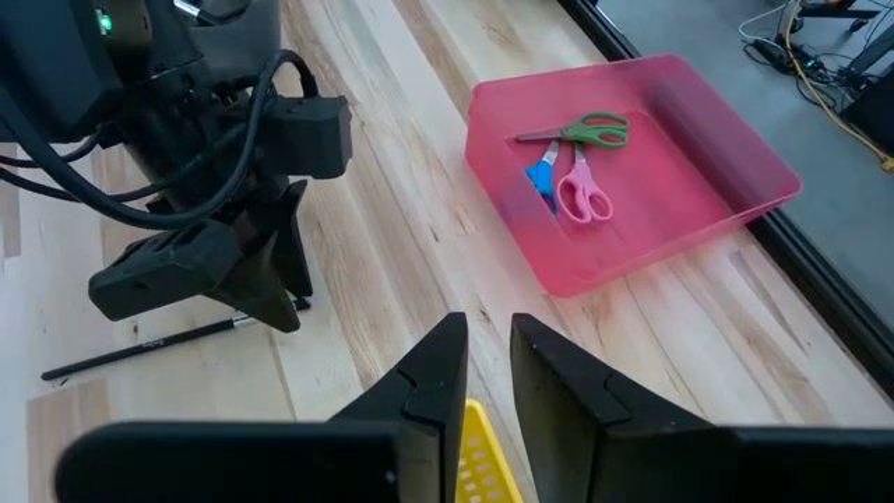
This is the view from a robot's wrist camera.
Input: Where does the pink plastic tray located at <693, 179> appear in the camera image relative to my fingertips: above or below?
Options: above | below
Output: above
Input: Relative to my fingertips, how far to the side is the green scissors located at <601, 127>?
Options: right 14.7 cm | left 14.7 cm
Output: right 14.7 cm
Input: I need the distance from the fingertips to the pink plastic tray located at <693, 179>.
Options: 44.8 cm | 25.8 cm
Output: 44.8 cm
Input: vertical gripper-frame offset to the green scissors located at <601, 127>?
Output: Up 1.4 cm
